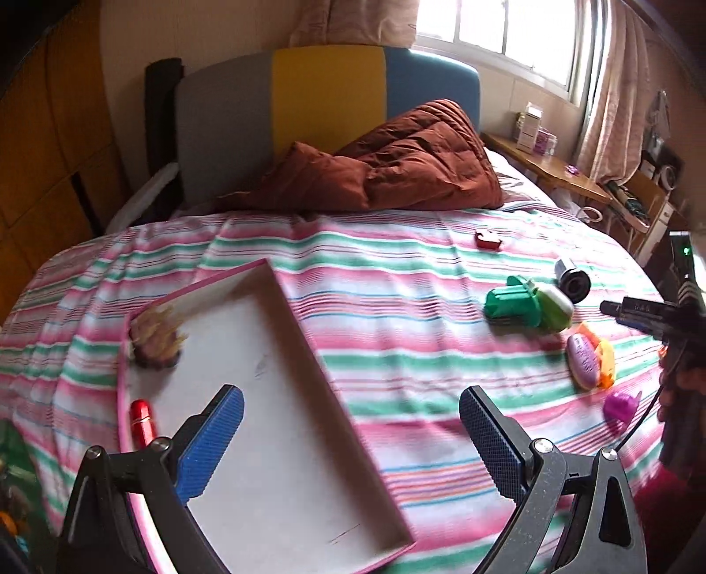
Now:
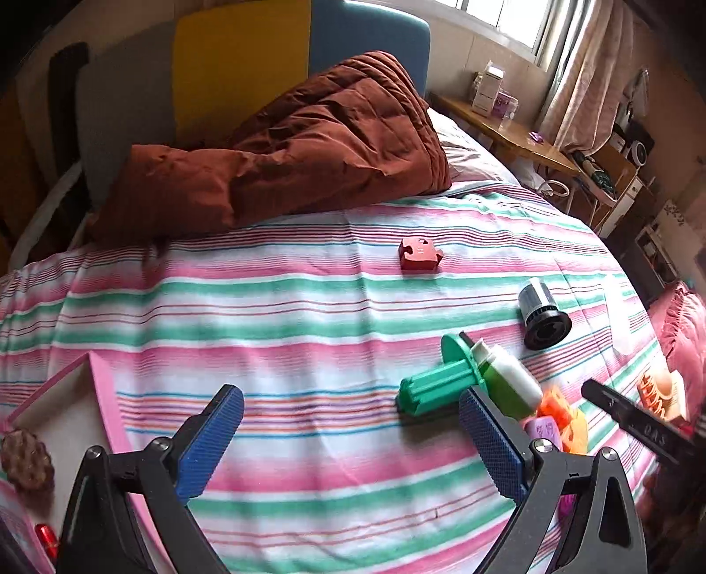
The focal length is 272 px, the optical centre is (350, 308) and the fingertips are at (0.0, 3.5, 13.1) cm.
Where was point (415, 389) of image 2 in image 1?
[496, 293]
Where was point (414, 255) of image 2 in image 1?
[484, 237]
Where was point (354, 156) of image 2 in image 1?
[442, 175]
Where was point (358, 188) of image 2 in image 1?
[445, 197]
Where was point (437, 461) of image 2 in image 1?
[512, 348]
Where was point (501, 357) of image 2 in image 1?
[544, 285]
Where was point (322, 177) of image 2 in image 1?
[425, 186]
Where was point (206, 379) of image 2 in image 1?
[361, 285]
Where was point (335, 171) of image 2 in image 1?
[432, 183]
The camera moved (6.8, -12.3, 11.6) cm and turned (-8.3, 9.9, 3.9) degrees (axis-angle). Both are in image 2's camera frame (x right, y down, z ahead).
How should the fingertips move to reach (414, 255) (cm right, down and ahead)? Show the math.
Match in image 1: (484, 237)
Lens distortion: too large to triangulate
Estimated depth ≈ 26.9 cm
Right of the camera ≈ 6.6 cm
Down from the camera ≈ -5.5 cm
From the fingertips = (right, down, depth) - fingertips = (6.6, -5.5, 26.9) - (0.0, 3.5, 13.1) = (6.6, -9.0, 13.8) cm
Would the fingertips close on that exact spot? no
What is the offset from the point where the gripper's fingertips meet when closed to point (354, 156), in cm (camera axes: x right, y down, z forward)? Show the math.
Match in image 1: (442, 175)
Lens distortion: too large to triangulate
Estimated depth ≈ 28.0 cm
Right of the camera ≈ 0.4 cm
Down from the camera ≈ -17.7 cm
From the fingertips = (right, down, depth) - fingertips = (0.4, -17.7, 28.0) - (0.0, 3.5, 13.1) = (0.4, -21.2, 14.9) cm
Would the fingertips close on that exact spot? no
